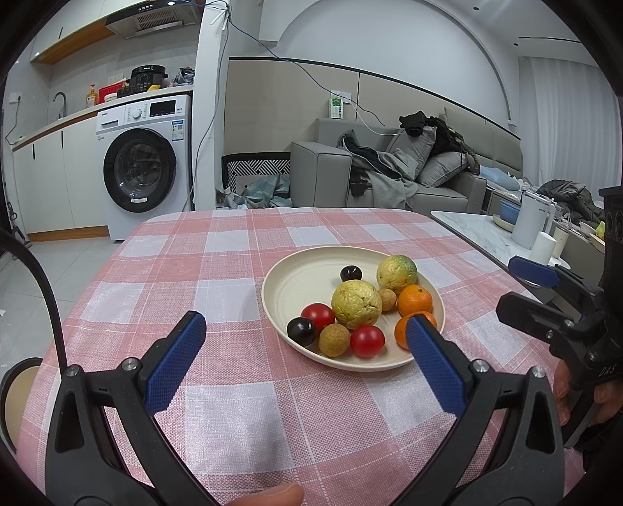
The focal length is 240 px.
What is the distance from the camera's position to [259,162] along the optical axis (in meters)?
1.730

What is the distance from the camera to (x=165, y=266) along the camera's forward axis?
29.8cm

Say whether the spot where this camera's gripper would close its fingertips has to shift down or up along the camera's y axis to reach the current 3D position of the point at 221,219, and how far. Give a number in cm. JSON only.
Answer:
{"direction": "up", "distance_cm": 8.3}

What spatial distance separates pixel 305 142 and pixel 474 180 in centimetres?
126.3

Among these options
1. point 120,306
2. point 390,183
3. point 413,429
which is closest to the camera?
point 413,429

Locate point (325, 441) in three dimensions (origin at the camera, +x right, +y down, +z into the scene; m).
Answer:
(0.014, 0.138, 0.123)

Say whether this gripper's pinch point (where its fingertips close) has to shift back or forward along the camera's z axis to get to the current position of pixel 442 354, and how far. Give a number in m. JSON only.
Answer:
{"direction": "back", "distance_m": 0.061}

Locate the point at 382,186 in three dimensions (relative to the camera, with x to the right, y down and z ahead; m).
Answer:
(0.414, -0.306, 1.216)

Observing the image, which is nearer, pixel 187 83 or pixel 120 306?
pixel 120 306

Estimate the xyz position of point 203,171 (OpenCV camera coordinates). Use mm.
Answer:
(-564, -401, 1207)

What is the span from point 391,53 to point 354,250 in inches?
85.85

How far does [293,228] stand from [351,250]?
0.148 metres

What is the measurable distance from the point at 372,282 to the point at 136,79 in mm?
1806

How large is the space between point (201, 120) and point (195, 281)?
1139 mm

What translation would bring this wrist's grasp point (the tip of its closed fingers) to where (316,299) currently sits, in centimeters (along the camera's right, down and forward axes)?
(1.3, 2.7, 13.2)

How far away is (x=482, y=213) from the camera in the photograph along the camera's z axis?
1493 mm

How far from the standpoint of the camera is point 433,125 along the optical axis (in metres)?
1.323

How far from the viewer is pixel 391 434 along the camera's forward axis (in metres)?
0.125

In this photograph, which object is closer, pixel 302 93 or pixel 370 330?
pixel 370 330

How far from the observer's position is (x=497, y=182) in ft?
5.238

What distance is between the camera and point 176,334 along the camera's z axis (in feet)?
0.264

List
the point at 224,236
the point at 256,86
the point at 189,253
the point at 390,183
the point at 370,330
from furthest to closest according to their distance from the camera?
the point at 256,86 > the point at 390,183 > the point at 224,236 > the point at 189,253 > the point at 370,330

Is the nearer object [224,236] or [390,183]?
[224,236]

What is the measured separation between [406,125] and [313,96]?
0.737m

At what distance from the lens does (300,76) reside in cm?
150.8

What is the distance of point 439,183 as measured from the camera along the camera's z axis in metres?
1.484

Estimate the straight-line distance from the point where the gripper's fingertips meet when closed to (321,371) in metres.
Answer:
0.091
